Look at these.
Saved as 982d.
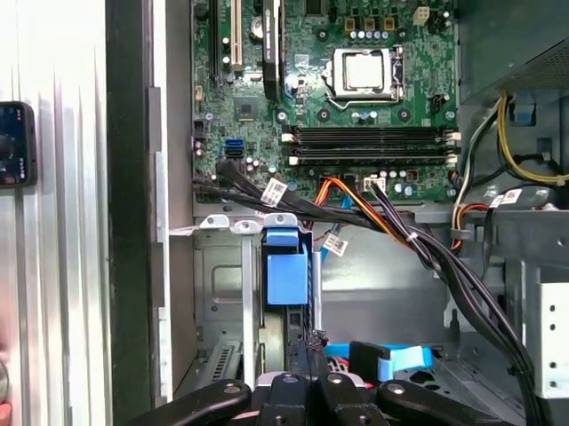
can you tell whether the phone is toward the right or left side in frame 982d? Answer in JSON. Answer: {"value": "left"}
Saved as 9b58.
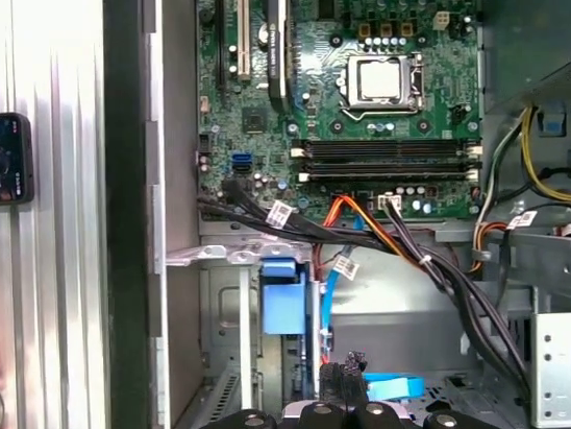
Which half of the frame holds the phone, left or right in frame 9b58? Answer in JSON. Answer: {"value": "left"}
